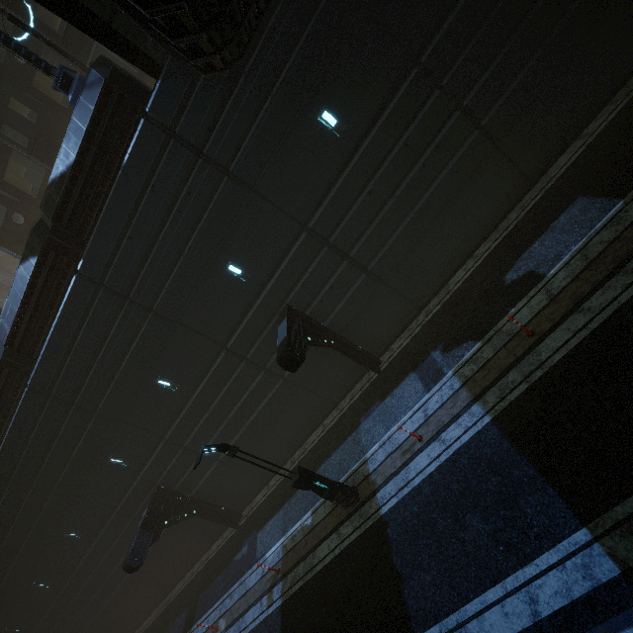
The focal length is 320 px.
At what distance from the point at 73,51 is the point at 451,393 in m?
23.6

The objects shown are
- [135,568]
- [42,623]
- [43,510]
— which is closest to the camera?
[135,568]

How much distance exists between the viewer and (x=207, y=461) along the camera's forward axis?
52.1 ft

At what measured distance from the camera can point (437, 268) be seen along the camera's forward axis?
12.7 m

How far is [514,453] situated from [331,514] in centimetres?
707

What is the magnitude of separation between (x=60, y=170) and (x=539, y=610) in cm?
1701

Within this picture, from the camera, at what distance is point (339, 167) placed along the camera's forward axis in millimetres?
10812

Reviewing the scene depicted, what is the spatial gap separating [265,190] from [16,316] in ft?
36.3

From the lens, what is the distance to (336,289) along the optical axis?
12.5m

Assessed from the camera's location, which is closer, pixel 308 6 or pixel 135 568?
pixel 308 6

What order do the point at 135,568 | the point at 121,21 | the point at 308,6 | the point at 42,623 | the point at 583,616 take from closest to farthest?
1. the point at 583,616
2. the point at 121,21
3. the point at 308,6
4. the point at 135,568
5. the point at 42,623

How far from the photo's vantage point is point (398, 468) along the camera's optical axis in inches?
396

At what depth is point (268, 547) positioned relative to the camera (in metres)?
13.9

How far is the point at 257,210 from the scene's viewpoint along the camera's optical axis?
11188 millimetres

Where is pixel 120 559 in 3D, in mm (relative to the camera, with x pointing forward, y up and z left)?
(19031, -14601, 11805)

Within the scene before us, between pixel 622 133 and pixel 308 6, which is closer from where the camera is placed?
pixel 308 6

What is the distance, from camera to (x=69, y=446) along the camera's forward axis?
14.8 m

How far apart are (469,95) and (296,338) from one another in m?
9.57

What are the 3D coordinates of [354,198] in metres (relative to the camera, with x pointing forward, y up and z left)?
(11.09, 4.14, -1.33)

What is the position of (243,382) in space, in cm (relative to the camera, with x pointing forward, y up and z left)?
(1402, -291, 322)

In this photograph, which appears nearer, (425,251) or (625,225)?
(625,225)

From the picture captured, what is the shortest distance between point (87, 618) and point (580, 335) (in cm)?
3221

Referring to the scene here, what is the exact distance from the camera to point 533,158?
11.2m
